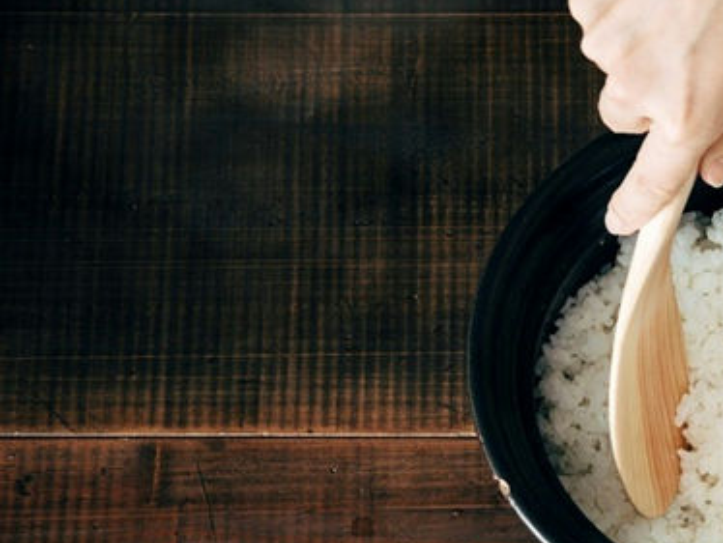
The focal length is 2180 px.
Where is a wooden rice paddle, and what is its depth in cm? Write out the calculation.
Location: (650, 370)
Edge pixels: (646, 516), (693, 176)
Size in pixels = √((693 − 646)² + (516 − 176)²) = 343 px
Real size ≈ 14.7 cm
Depth = focal length × real size / size in pixels = 2180 × 14.7 / 343 = 93.4 cm
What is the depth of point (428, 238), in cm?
112.0
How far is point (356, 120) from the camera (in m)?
1.140
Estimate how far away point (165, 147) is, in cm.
114.0
